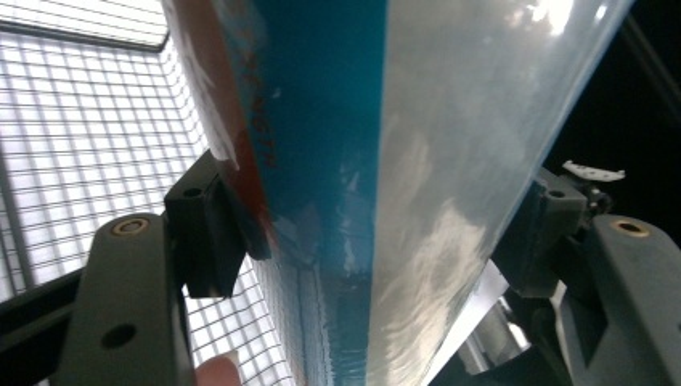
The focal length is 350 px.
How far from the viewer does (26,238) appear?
213mm

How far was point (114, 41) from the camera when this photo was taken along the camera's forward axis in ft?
1.020

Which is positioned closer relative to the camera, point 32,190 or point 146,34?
point 32,190

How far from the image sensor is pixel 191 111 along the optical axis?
335 millimetres

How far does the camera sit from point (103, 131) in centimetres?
27.2

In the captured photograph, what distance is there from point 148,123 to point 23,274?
0.146 metres

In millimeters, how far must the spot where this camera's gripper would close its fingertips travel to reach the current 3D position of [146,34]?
332

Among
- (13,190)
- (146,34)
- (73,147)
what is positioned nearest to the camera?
(13,190)

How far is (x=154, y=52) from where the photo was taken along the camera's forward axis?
336mm

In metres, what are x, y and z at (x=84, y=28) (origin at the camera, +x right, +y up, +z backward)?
(-0.220, 0.141, -0.296)

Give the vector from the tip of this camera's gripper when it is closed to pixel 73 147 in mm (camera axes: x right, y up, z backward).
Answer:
(-200, 29, -145)

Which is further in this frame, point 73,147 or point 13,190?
point 73,147

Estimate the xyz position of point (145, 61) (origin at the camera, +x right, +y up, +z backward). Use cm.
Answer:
(-18.3, 12.3, -32.4)

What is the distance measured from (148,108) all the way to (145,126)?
19 mm

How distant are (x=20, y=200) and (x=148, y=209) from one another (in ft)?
0.243

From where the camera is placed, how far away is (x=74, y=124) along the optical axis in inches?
10.22

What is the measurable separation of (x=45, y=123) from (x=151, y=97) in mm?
86

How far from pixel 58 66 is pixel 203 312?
0.222 meters

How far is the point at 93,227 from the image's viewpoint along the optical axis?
23.9 cm

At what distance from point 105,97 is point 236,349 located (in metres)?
0.230

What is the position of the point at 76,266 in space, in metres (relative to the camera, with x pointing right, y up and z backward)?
(-0.171, -0.047, -0.223)

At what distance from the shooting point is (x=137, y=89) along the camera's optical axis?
1.007ft

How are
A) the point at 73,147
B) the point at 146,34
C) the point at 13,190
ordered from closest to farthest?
the point at 13,190
the point at 73,147
the point at 146,34

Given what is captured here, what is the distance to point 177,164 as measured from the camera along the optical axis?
0.301 meters
